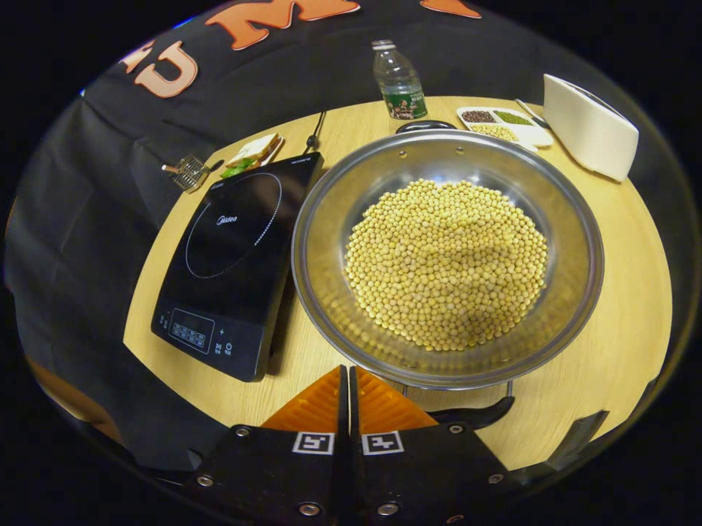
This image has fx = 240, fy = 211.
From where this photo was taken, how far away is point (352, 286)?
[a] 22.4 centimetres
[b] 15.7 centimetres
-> [a]
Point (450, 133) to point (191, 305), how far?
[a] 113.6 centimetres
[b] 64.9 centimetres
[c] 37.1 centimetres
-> [c]
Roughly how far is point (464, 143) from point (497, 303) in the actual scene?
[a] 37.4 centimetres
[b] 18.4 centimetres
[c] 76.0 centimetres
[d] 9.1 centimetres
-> [b]
